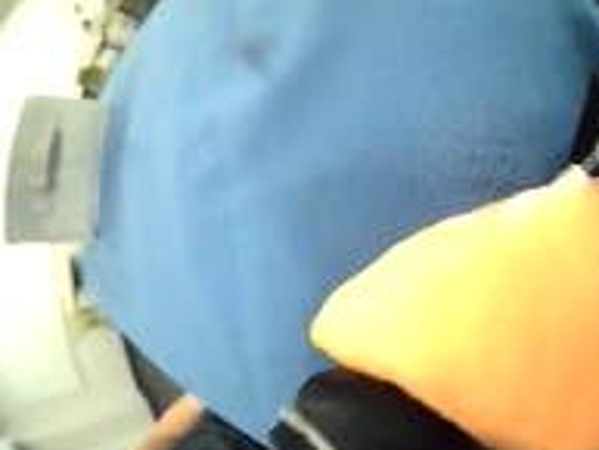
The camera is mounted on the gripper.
As for the surface at 383,125 and the surface at 209,259, the farther away is the surface at 209,259.
Between the surface at 88,119 and the surface at 342,131, the one more in the foreground is the surface at 342,131.
The surface at 395,116 is at a depth of 76 mm.
Of the surface at 259,265 and the surface at 392,69, the one in front from the camera's view is the surface at 392,69.
The surface at 342,131 and the surface at 209,259 sit about 102 mm from each other.
